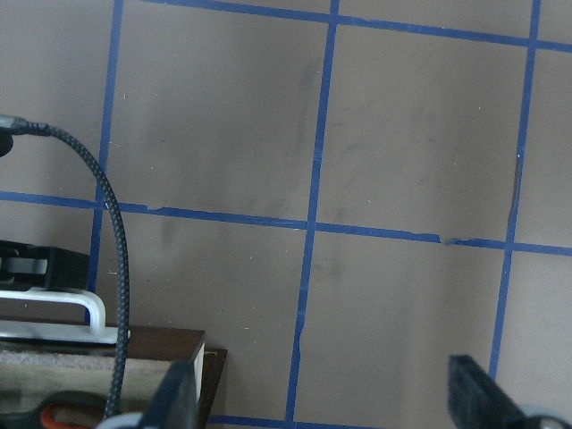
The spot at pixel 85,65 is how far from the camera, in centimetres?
47.1

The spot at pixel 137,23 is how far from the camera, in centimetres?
47.1

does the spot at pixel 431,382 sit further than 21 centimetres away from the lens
Yes.

